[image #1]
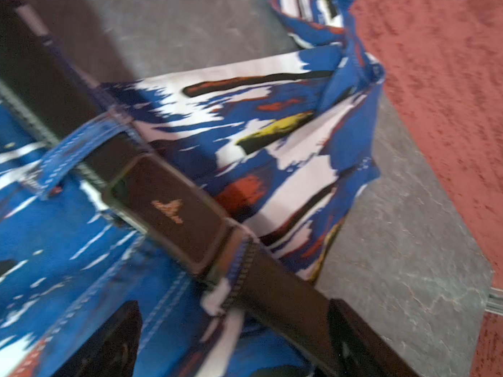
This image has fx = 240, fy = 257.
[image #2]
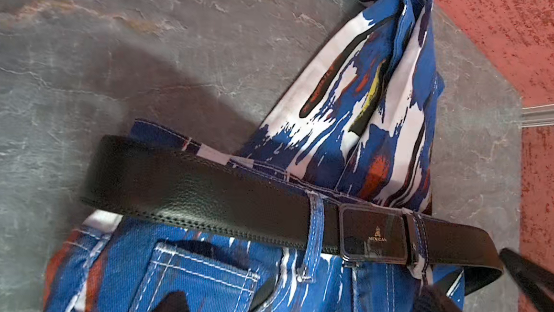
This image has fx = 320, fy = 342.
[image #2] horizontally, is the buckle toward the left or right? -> Right.
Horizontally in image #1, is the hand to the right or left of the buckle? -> Right.
